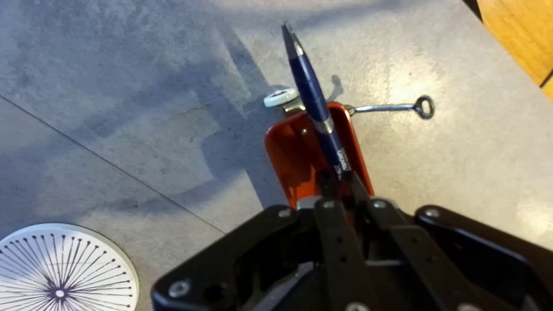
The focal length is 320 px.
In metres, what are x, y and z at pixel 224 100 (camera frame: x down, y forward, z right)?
(-0.036, 0.203, -0.035)

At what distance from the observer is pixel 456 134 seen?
0.227 m

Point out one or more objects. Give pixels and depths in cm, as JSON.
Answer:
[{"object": "round white disc", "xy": [65, 263], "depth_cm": 21.6}, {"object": "small red wagon", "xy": [287, 149], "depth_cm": 17.4}, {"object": "dark blue pen", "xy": [311, 93], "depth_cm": 15.4}]

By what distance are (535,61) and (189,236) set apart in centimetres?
30.6

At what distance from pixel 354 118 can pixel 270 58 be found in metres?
0.069

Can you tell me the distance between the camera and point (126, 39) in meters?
0.186

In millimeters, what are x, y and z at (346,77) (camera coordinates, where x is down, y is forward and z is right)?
(-52, 207, 44)

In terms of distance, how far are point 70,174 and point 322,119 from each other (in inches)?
6.56

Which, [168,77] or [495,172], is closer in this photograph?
[168,77]

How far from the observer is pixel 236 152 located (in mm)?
214

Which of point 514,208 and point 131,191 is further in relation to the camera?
point 514,208

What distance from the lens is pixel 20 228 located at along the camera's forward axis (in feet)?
0.700

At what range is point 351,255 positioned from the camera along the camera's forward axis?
3.58 inches

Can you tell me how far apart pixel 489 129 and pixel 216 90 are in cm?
19.5

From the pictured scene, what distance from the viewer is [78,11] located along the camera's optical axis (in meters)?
0.180

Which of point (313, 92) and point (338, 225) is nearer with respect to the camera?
point (338, 225)

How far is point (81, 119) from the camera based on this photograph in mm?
197

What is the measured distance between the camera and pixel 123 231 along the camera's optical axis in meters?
0.222
